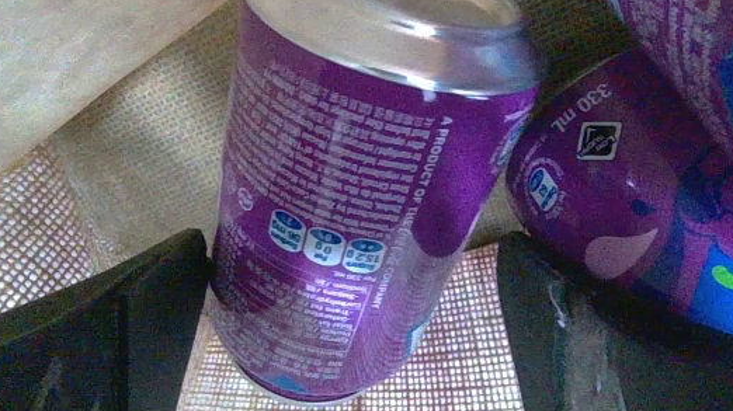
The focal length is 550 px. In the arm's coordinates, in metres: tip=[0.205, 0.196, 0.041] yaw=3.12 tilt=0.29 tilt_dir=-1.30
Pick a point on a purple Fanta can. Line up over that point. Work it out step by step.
Purple Fanta can: at (385, 84)
Going straight down, the gripper lands at: (361, 235)
Gap right in the picture ≈ 0.008 m
Gap up in the picture ≈ 0.061 m
Picture right, in the arm's axes = (cos(yaw), sin(yaw)) = (cos(3.12), sin(3.12)) = (-1.000, 0.022)
Picture up, in the arm's axes = (-sin(yaw), cos(yaw)) = (-0.022, -1.000)
Move = gap right · picture right + gap up · picture up = 0.008 · (-1.000, 0.022) + 0.061 · (-0.022, -1.000) = (-0.009, -0.061) m
New position = tip + move = (0.205, 0.196) + (-0.009, -0.061) = (0.196, 0.135) m
Distance to move = √((-0.009)² + (-0.061)²) = 0.062 m
Lined up already (within 0.02 m)? 0.062 ≥ 0.02, so no
